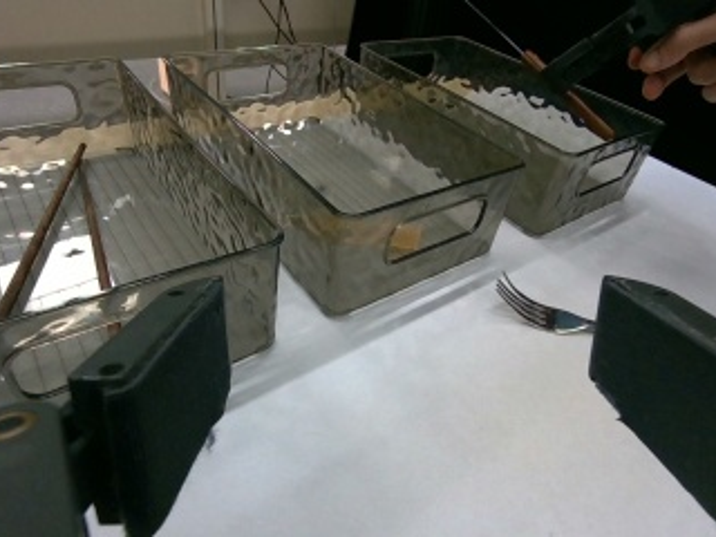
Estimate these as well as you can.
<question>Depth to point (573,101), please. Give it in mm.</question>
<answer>It's about 398mm away.</answer>
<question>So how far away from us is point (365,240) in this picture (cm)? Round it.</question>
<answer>Approximately 27cm.</answer>
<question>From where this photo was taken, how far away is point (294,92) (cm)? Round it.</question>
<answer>49cm.</answer>
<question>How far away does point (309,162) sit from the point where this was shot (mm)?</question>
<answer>Depth: 442mm.</answer>
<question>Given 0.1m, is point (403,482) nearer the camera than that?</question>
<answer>No</answer>
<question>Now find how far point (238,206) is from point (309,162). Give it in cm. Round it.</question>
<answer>Roughly 19cm in a straight line.</answer>
